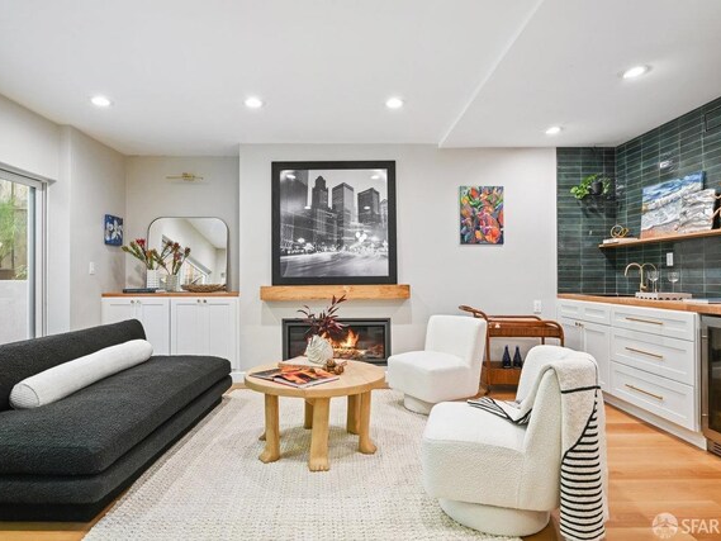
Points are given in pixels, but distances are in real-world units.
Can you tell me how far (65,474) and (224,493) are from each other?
0.71m

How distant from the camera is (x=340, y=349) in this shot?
447 cm

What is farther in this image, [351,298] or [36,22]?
[351,298]

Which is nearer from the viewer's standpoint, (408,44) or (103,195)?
(408,44)

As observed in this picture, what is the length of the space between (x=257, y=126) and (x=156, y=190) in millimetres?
1840

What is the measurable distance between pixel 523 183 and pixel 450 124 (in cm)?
116

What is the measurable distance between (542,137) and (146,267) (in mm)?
4633

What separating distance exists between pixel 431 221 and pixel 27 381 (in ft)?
11.9

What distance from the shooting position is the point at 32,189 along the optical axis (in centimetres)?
380

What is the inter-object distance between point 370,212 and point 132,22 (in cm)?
268

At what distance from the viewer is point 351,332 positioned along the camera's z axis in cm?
448

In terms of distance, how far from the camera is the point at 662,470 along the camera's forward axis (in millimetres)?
2411

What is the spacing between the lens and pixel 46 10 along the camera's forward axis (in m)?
2.19

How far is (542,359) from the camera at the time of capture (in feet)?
6.79

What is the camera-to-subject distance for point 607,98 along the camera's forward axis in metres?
3.23

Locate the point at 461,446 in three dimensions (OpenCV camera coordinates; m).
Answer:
(0.42, 0.74, 1.74)

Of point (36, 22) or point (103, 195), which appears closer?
point (36, 22)

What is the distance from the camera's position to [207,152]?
480 centimetres

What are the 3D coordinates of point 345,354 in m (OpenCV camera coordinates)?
(-0.16, 0.89, 4.42)

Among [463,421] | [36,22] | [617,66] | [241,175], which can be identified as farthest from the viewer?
[241,175]

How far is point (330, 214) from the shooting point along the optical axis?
4.44m

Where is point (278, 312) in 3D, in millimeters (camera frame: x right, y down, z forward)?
(-881, 446, 4407)

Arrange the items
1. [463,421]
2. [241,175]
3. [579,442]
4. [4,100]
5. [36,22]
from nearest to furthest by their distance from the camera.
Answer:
[579,442] → [463,421] → [36,22] → [4,100] → [241,175]
